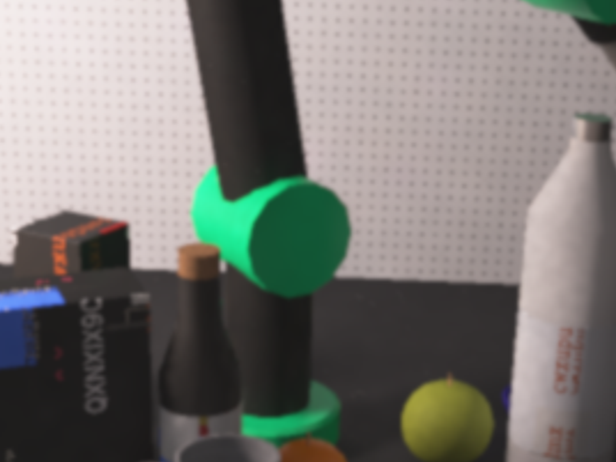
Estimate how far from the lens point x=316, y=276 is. 108.8 centimeters
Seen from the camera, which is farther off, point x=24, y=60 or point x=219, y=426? Point x=24, y=60
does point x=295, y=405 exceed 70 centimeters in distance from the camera Yes
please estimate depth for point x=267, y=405 112.5 centimeters
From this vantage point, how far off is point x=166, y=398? 95.0 centimeters
